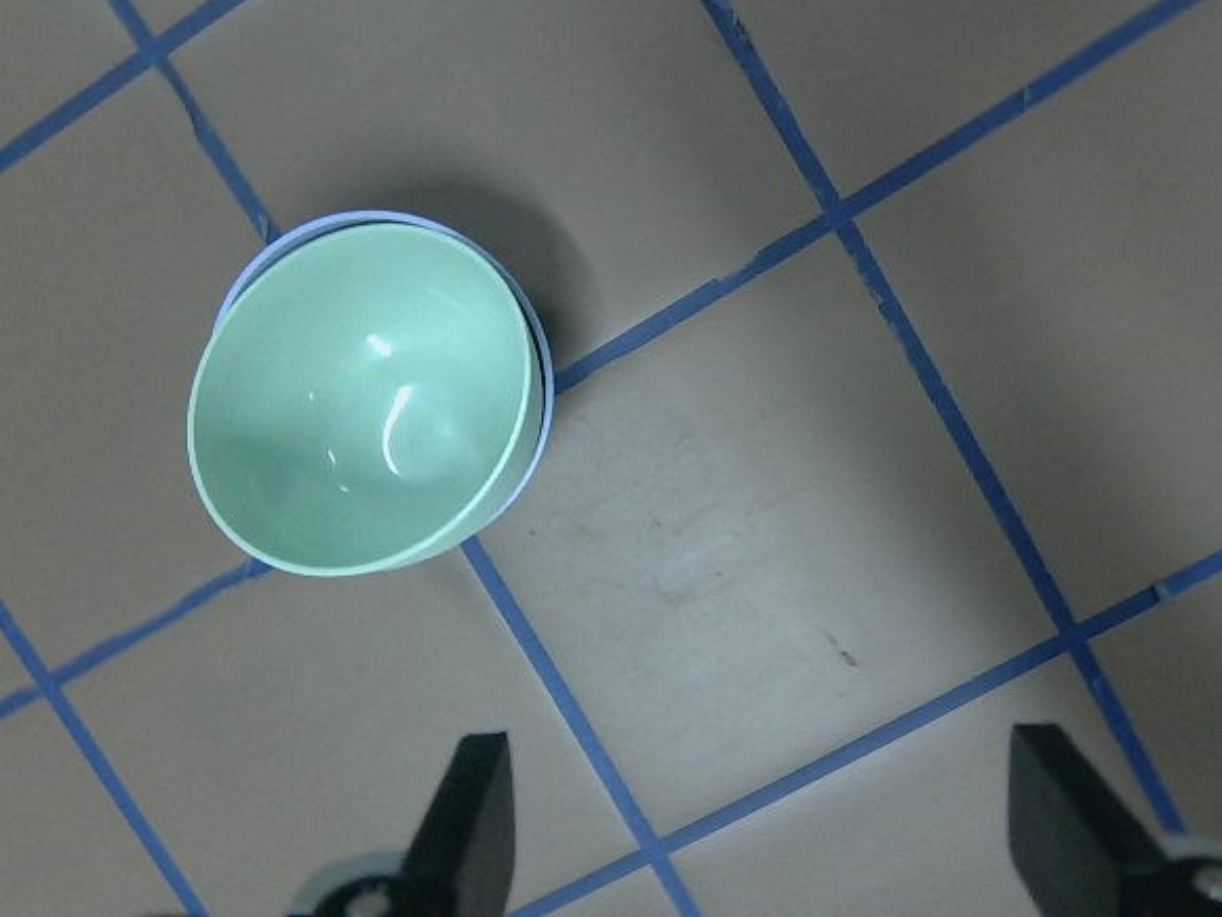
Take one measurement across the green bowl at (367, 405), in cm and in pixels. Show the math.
Actual size ≈ 15.0 cm
Edge pixels: (190, 399), (542, 399)
Apparent size = 542 - 190 = 352 px
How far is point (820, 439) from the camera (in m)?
0.480
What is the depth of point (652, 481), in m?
0.487
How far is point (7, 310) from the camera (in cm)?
49.3
